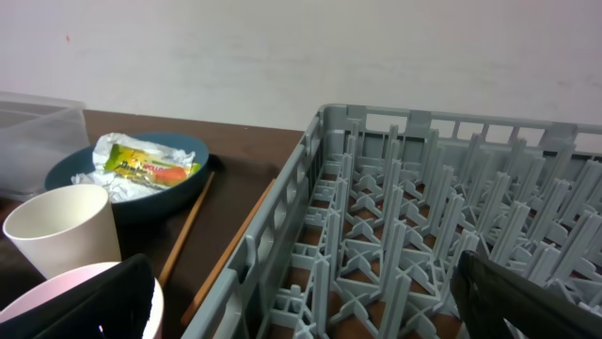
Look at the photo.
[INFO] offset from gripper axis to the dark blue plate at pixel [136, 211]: 19 cm to the left, 12 cm down
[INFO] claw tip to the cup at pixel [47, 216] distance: 29 cm
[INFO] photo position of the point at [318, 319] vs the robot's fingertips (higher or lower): lower
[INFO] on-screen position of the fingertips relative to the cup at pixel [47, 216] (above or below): below
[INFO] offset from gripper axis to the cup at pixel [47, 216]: 23 cm to the left, 8 cm down
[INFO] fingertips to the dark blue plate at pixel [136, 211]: 31 cm
